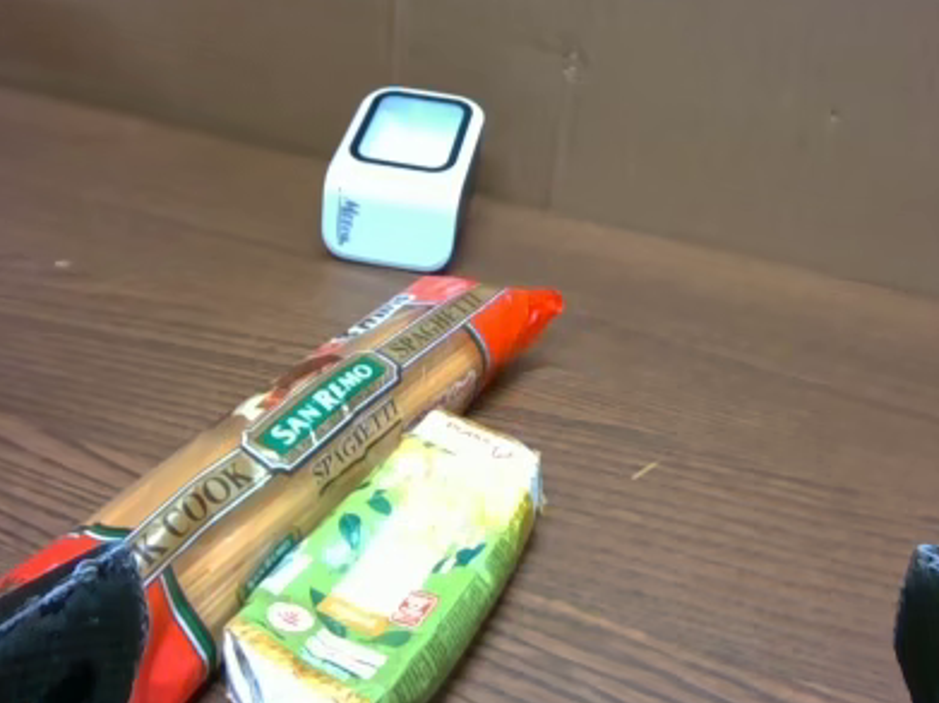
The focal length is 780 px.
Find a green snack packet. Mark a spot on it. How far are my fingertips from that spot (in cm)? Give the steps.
Where the fingertips would meet: at (515, 587), depth ≈ 9.5 cm
Green snack packet: at (356, 625), depth ≈ 24.7 cm
Forward = object depth - fingertip depth = 24.7 - 9.5 = 15.2 cm
Right of the fingertips ≈ -5.1 cm
Down from the fingertips ≈ 6.8 cm
Total distance = √(forward² + right² + down²) = √(15.2² + (-5.1)² + 6.8²) = 17.4 cm
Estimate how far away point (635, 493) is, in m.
0.358
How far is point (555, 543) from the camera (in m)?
0.327
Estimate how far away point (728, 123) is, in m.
0.568
